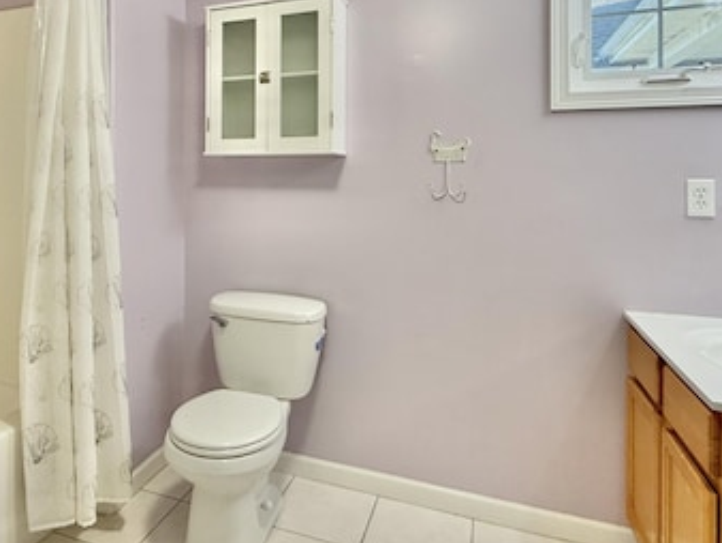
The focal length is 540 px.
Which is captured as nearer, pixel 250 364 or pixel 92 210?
pixel 92 210

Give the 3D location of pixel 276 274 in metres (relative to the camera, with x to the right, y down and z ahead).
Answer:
(-0.36, 0.00, 2.22)

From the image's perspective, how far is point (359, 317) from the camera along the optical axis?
2187 mm

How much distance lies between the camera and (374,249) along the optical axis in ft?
7.02

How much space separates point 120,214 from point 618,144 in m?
1.74

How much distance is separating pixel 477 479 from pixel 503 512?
0.39 feet

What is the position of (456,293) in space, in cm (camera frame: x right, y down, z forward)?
(31, 6, 211)

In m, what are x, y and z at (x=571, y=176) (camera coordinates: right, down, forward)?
(0.68, -0.35, 1.98)

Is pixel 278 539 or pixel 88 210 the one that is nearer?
pixel 88 210

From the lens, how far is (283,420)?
1856mm

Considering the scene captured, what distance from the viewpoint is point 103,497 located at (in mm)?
1812

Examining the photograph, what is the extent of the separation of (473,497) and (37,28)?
223 cm

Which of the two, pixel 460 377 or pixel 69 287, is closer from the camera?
pixel 69 287

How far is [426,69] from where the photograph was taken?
1996mm

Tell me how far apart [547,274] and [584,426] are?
515mm

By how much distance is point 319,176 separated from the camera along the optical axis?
212 cm

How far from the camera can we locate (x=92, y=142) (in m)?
1.56

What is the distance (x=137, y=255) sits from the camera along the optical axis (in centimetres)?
200

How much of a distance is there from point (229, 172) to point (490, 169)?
102 cm

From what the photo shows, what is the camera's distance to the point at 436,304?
2.13 m

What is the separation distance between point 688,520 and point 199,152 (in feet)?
6.26
